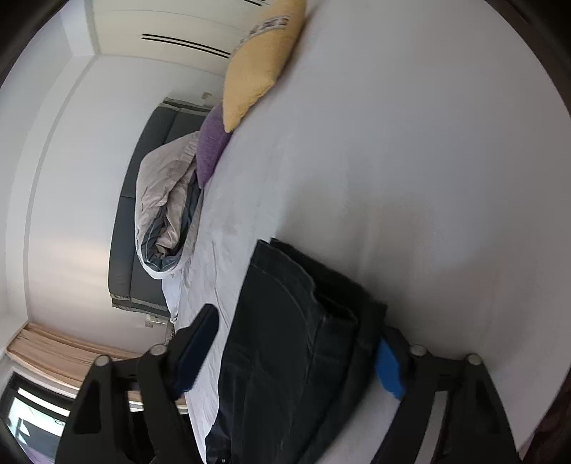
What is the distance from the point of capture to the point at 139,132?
1622 mm

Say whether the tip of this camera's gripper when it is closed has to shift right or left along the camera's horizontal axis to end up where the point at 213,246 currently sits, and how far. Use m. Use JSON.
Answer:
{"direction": "left", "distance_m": 0.201}

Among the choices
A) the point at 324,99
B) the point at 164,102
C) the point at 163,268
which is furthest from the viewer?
the point at 164,102

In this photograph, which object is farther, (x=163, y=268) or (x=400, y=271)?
(x=163, y=268)

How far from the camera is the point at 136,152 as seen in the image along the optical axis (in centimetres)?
158.2

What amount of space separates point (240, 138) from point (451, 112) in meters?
0.601

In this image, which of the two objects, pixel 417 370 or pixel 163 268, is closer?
pixel 417 370

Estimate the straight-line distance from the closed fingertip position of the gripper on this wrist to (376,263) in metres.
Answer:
0.066

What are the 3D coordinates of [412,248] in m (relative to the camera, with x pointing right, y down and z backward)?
(0.076, 0.002, -0.116)

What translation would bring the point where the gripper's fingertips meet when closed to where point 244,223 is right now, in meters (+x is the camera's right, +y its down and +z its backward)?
(-0.071, -0.077, -0.263)

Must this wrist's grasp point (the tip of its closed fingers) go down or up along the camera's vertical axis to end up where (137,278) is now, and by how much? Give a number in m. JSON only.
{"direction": "down", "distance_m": 0.267}

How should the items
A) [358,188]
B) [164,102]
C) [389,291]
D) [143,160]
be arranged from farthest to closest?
[164,102] → [143,160] → [358,188] → [389,291]

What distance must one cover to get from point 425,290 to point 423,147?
9.1 centimetres

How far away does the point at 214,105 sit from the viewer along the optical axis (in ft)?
6.495

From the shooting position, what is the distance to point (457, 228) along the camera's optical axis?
3.57 inches

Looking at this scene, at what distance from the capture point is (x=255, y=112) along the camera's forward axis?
517 mm

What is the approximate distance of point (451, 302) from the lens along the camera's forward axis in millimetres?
87

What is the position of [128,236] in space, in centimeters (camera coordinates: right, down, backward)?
(-141.4, -8.4, -165.0)

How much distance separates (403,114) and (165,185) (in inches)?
44.55

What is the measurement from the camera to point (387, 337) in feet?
0.293

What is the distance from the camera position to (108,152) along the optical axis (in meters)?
1.490

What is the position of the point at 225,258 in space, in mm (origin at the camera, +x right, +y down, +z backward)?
(-124, 27, -458)

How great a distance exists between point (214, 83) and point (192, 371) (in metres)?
2.781

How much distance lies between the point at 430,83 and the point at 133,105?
2.537 m

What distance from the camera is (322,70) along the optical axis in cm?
24.9

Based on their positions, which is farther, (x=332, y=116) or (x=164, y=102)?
(x=164, y=102)
